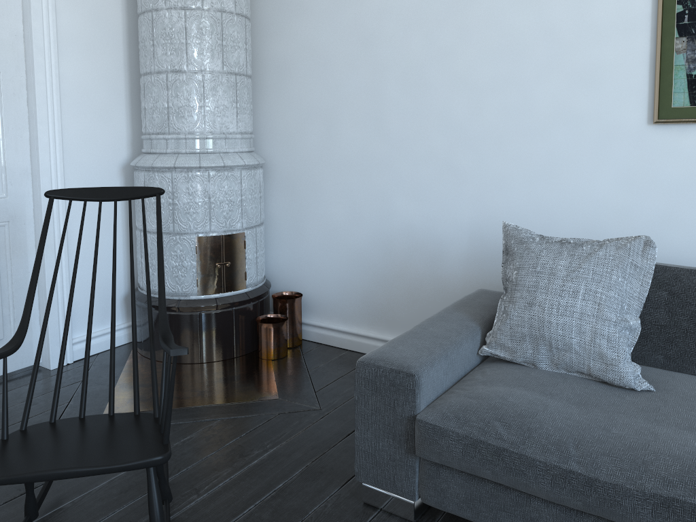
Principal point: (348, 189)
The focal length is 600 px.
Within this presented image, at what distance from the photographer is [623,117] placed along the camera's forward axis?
8.04ft

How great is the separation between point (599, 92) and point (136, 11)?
2.50m

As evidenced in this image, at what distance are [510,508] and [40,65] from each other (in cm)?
276

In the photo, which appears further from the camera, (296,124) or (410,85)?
(296,124)

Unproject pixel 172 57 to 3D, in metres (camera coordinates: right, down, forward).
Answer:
(-0.89, -0.67, 3.04)

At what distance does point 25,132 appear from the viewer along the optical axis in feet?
9.71

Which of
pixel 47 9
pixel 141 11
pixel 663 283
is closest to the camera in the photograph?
pixel 663 283

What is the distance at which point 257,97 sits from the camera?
139 inches

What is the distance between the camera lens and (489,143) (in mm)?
2772

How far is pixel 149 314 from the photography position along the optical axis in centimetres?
193

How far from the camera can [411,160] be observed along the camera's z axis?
3.01m

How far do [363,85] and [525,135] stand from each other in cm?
90

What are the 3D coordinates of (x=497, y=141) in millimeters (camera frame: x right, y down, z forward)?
(689, -220, 2751)

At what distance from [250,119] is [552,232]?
5.60 ft

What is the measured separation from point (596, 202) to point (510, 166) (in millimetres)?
400

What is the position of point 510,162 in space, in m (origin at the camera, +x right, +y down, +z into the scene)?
(0.74, -0.12, 2.73)

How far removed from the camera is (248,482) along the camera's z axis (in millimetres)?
2044

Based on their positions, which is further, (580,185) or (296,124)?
(296,124)

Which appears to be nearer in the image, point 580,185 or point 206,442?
point 206,442

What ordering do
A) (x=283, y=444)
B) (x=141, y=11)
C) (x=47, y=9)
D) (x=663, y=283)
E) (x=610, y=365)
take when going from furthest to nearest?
(x=141, y=11) → (x=47, y=9) → (x=283, y=444) → (x=663, y=283) → (x=610, y=365)

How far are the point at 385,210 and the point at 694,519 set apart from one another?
1965mm

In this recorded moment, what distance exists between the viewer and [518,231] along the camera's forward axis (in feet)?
7.28

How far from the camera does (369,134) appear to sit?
10.3 feet
